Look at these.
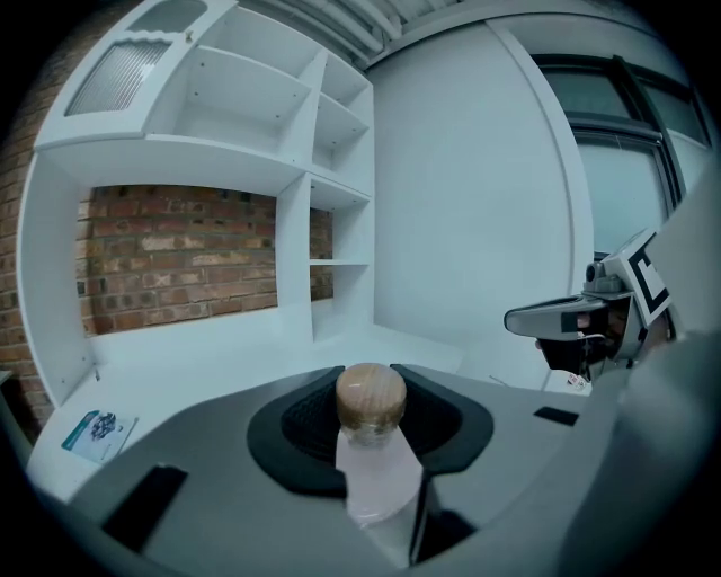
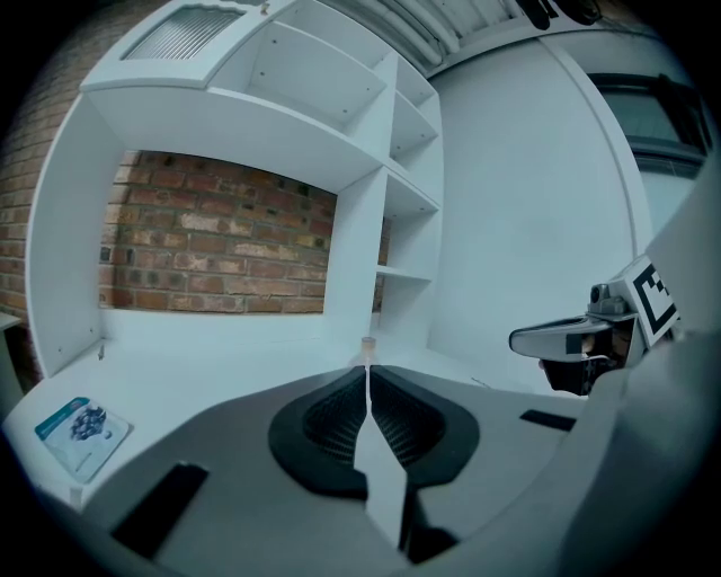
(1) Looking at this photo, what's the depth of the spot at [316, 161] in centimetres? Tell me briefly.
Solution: About 36.0cm.
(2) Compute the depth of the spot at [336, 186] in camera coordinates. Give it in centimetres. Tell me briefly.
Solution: Roughly 48.7cm.
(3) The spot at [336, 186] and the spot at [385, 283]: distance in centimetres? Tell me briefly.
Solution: Roughly 41.2cm.
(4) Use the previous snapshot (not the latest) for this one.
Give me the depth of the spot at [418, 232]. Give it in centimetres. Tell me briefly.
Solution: 82.3cm, roughly.
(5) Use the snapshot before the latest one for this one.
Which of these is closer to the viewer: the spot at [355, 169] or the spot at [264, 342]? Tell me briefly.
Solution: That's the spot at [264, 342].
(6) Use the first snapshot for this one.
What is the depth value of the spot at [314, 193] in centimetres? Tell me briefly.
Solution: Approximately 51.9cm.
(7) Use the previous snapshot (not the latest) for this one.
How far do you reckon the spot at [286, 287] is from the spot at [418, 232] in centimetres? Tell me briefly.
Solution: Roughly 67.3cm.
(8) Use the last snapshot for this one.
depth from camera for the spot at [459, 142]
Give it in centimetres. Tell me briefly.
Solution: Around 72.9cm.
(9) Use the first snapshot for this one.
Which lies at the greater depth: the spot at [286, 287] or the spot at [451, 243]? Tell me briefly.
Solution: The spot at [451, 243] sits farther back.
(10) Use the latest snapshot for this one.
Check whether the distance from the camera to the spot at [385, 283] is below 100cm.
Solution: Yep
